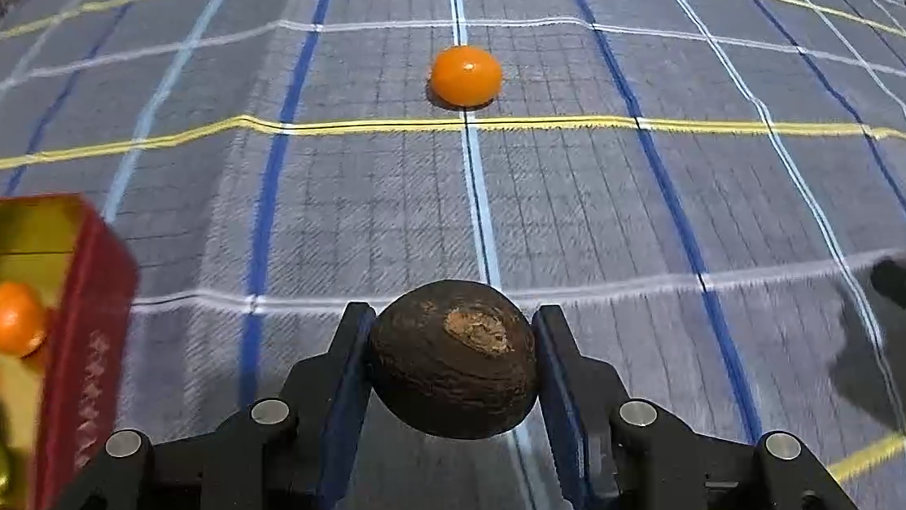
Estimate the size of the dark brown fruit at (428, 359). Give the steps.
True span ≈ 3.5 cm
Opposite edges: (368, 359), (535, 359)
Apparent span = 535 − 368 = 167 px
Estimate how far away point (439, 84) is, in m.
0.274
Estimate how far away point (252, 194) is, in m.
0.238
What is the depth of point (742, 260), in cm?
22.1
